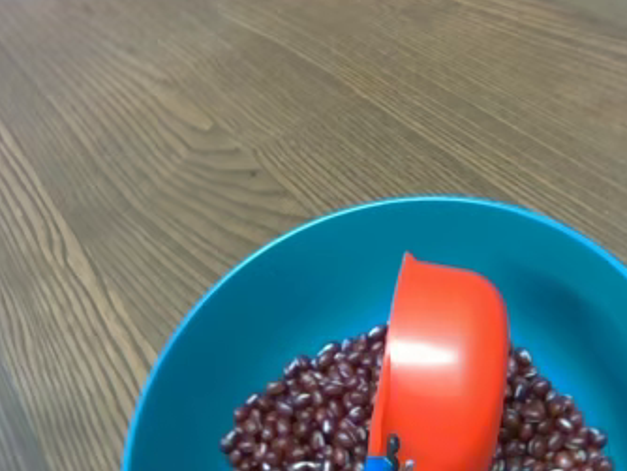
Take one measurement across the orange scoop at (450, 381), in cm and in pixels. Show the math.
True size ≈ 3.0 cm
Edges: (382, 369), (504, 391)
Apparent size = sqrt((504 - 382)^2 + (391 - 369)^2) = 124 px
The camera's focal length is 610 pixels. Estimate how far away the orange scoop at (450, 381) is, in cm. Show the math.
Depth = focal length * true size / apparent size = 610 * 3.0 / 124 = 14.8 cm
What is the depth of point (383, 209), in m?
0.222
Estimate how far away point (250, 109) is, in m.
0.444
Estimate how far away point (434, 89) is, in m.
0.421
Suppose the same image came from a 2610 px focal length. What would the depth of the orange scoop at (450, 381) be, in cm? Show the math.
Depth = focal length * true size / apparent size = 2610 * 3.0 / 124 = 63.1 cm
